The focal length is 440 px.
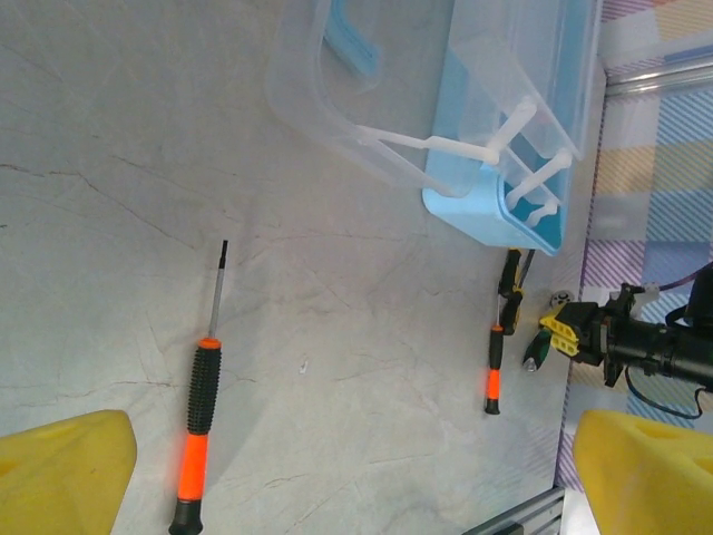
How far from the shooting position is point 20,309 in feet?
0.54

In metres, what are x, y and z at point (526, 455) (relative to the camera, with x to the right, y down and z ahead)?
(0.238, 0.252, 0.587)

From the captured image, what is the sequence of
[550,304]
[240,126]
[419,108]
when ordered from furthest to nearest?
1. [550,304]
2. [419,108]
3. [240,126]

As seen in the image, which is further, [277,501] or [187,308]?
[277,501]

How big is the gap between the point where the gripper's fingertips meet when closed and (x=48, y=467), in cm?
5.4

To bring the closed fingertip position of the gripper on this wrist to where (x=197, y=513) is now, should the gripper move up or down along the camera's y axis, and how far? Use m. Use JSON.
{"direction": "down", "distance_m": 0.085}

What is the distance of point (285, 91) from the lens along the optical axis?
0.25 meters

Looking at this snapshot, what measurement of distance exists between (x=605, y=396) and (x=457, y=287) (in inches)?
19.40

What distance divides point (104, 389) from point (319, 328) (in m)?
0.13

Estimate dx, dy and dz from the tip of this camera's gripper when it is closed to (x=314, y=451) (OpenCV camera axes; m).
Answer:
(-0.024, 0.085, 0.194)

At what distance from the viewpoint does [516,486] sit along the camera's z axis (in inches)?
22.40

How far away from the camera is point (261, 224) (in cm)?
24.5

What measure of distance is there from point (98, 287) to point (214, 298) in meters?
0.05

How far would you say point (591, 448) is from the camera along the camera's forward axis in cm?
8.8

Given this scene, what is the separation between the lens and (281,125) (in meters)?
0.25

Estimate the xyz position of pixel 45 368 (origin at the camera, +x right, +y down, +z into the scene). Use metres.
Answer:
(-0.121, 0.039, 0.172)

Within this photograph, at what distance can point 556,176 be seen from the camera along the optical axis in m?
0.32

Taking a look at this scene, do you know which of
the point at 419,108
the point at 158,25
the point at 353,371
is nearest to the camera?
the point at 158,25

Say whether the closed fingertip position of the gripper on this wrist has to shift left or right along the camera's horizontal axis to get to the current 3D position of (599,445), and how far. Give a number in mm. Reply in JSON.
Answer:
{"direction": "right", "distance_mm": 48}

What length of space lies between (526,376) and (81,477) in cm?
57.4

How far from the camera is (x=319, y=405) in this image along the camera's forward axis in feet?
0.94

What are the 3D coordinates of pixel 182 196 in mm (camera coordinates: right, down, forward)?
(-81, -35, 209)

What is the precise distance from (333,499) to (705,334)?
427 millimetres

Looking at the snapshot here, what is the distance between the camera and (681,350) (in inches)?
18.04

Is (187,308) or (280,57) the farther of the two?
(280,57)

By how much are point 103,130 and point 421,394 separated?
30.7 centimetres

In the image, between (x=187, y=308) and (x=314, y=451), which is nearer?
(x=187, y=308)
